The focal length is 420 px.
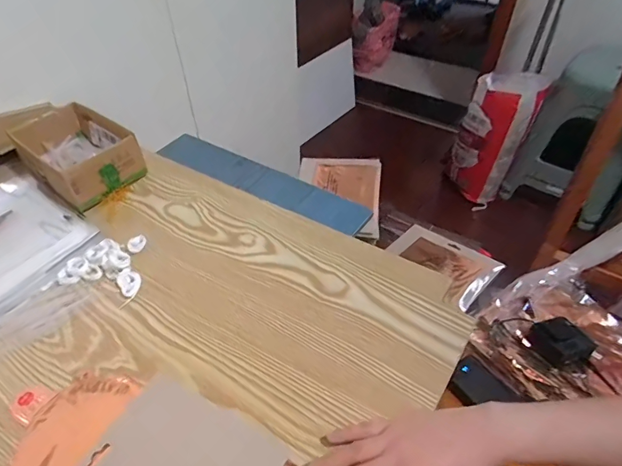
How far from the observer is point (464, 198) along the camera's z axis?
76.51 inches

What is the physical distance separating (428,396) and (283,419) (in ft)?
0.47

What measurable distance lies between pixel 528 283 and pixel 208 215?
72.8 centimetres

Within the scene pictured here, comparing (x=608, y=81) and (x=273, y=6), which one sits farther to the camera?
(x=608, y=81)

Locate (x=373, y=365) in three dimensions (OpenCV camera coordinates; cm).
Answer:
(6.5, 14.0, 43.7)

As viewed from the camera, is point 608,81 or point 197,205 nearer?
point 197,205

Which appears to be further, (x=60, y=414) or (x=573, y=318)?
(x=573, y=318)

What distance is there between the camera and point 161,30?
97.9 cm

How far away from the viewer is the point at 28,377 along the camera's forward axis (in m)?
0.43

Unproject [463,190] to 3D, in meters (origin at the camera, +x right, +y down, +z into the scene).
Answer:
(0.670, -0.184, 1.925)

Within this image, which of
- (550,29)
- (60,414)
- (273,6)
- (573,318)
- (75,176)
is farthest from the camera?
(550,29)

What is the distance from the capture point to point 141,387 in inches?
16.41

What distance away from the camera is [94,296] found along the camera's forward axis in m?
0.50

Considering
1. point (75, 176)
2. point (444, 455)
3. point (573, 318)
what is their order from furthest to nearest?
point (573, 318) > point (75, 176) > point (444, 455)

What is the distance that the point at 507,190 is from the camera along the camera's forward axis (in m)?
1.85

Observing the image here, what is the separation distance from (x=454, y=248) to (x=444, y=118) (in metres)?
1.13

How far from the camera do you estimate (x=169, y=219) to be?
1.986 ft

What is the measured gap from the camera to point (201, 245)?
56.9 centimetres

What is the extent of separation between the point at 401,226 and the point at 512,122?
3.486ft

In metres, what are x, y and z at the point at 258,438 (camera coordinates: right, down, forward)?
(-0.049, 0.194, 0.382)

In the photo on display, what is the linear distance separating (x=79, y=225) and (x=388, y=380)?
1.561 ft

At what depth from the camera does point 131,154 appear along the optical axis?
25.48 inches

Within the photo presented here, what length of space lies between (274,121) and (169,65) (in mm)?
753
